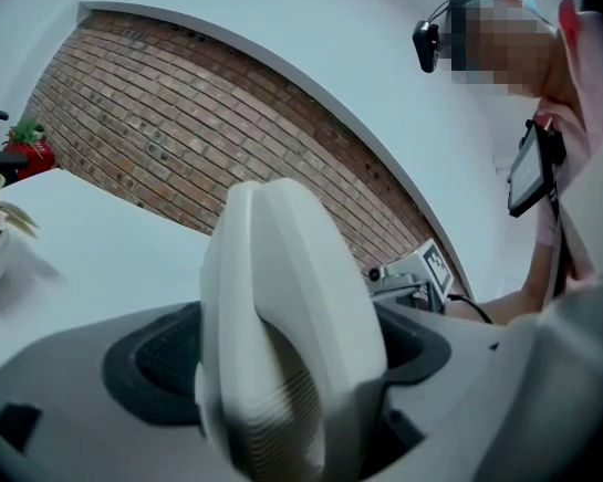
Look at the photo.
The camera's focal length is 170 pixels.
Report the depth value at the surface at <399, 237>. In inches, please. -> 39.3 in
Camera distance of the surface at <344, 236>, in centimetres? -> 84.8 cm
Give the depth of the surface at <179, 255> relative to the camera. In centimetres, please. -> 26.1 cm
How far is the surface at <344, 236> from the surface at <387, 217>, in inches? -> 12.3 in
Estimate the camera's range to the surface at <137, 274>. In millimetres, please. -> 166 mm
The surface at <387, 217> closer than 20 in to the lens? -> no
